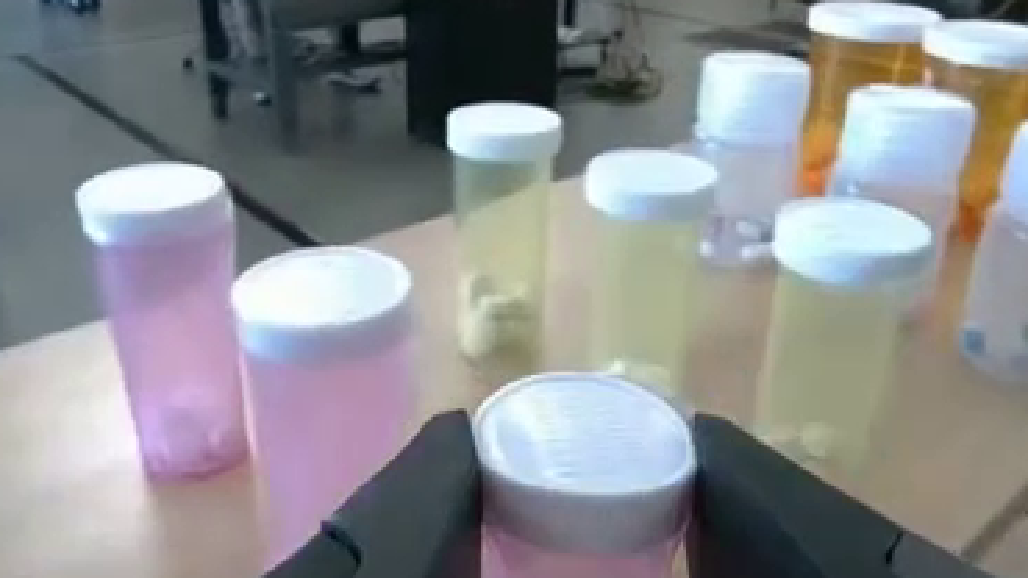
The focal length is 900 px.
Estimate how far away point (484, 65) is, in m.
3.072
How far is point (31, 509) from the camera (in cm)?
17.9
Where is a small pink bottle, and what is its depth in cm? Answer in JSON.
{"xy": [154, 209], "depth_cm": 16.1}
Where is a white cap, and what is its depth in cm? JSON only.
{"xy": [584, 440], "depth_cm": 10.3}
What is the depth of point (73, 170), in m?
2.979
